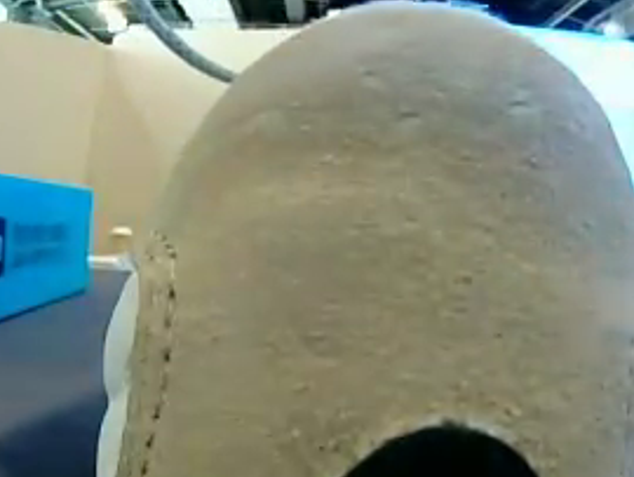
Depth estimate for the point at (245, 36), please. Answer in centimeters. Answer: 239.3 cm
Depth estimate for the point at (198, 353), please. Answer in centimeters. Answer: 6.0 cm
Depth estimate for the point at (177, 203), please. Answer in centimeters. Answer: 7.0 cm
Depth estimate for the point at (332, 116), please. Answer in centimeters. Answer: 6.8 cm
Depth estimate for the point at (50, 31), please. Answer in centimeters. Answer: 222.8 cm
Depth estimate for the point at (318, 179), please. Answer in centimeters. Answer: 6.6 cm
